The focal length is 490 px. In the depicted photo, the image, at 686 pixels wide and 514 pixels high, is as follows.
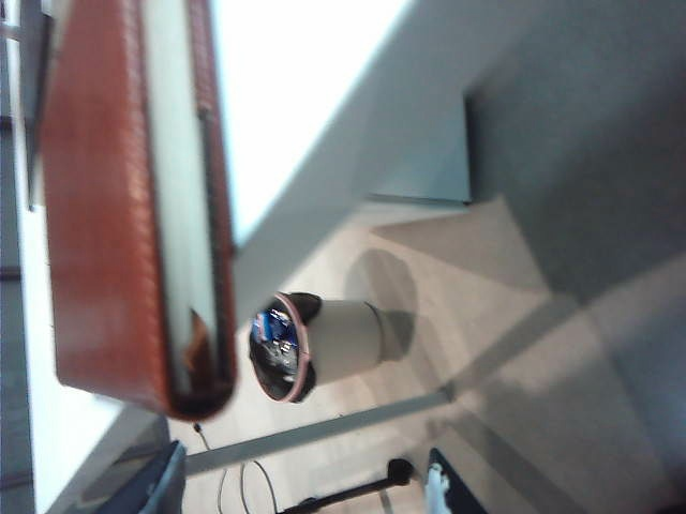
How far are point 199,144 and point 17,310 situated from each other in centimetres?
306.7

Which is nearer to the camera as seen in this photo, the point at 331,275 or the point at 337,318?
the point at 337,318

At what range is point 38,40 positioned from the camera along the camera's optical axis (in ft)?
0.841

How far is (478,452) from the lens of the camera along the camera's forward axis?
39.24 inches

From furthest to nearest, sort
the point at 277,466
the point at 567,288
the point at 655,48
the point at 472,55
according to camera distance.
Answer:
1. the point at 277,466
2. the point at 567,288
3. the point at 655,48
4. the point at 472,55

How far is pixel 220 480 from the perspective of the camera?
2.129 meters

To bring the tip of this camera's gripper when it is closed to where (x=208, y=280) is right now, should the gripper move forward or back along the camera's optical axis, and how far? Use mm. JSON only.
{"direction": "forward", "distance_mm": 20}

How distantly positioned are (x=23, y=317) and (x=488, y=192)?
2.656 metres

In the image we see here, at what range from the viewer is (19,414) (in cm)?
241.0

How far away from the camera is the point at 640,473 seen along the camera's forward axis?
74.3cm

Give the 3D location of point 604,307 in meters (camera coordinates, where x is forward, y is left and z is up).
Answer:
(0.780, -0.405, -0.083)

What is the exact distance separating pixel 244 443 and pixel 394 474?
1.658 feet

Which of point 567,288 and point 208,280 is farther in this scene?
point 567,288

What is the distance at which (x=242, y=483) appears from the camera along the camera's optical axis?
1.953 m

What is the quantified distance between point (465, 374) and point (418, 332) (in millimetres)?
154

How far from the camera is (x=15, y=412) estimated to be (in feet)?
7.898

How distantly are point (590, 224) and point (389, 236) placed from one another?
19.61 inches

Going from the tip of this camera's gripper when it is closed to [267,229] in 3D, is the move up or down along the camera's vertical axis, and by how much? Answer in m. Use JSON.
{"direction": "up", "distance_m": 0.043}

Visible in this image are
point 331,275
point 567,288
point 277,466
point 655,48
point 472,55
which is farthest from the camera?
point 277,466

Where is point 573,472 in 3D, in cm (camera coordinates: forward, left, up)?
(83.0, -38.1, -36.9)

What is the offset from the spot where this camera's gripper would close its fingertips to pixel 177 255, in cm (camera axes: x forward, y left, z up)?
(1.7, 3.1, 3.7)

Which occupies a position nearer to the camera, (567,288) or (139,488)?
(139,488)

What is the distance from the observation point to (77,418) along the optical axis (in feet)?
1.130

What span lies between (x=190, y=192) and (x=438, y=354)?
39.93 inches

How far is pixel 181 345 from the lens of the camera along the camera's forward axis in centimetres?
10.9

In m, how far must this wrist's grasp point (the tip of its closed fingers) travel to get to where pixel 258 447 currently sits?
0.784

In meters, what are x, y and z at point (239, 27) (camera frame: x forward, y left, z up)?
(0.116, 0.026, 0.054)
